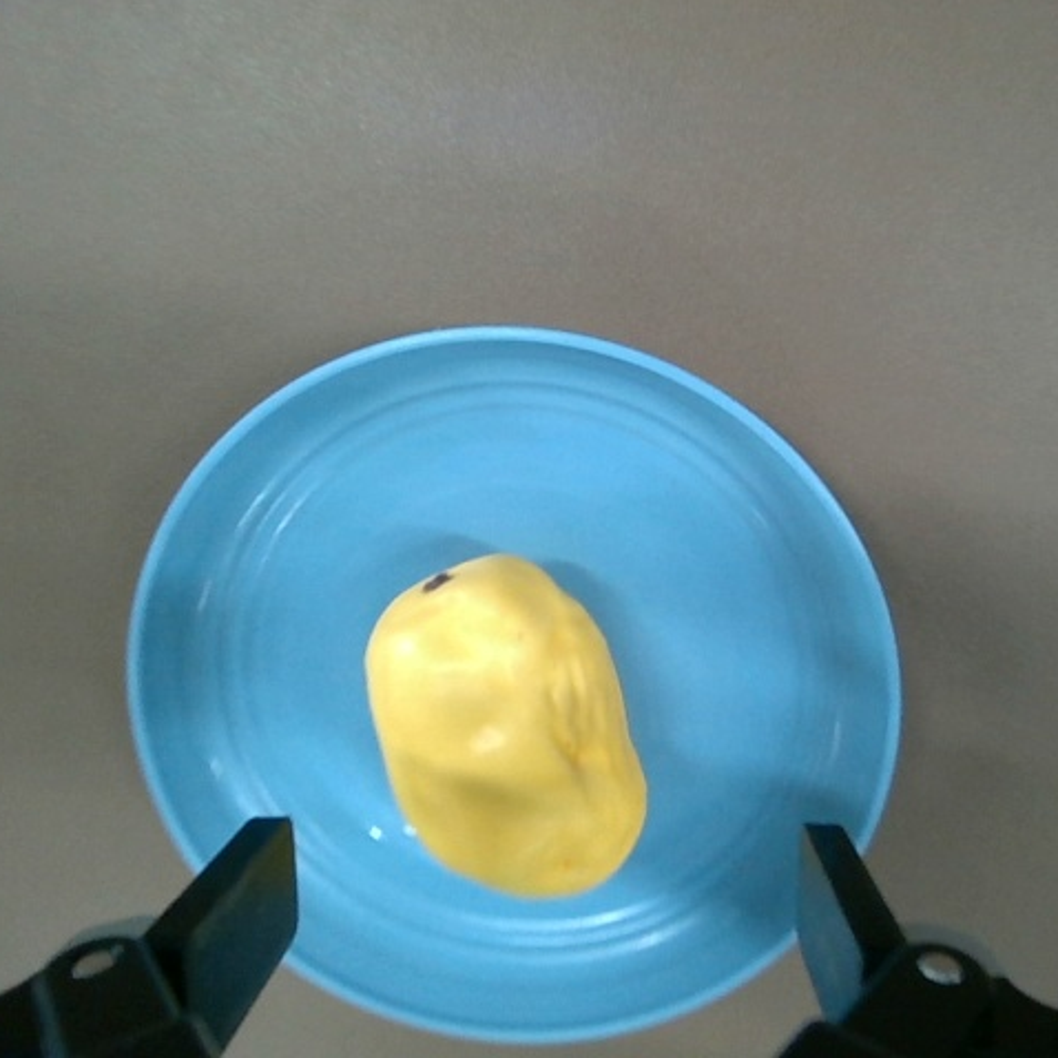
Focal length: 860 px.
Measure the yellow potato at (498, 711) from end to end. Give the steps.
Actual span: about 8.4 cm
Opposite edges: (460, 565), (547, 895)
Span in the image = sqrt((547 - 460)^2 + (895 - 565)^2) = 341 px
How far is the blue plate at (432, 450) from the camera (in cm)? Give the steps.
Actual span: about 19.5 cm
Opposite edges: (250, 414), (785, 950)
Span in the image = sqrt((785 - 250)^2 + (950 - 414)^2) = 757 px
Distance = focal length * actual span / span in the image = 860 * 19.5 / 757 = 22.2 cm
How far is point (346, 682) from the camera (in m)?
0.24
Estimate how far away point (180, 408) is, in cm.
23.0
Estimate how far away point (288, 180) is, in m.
0.22
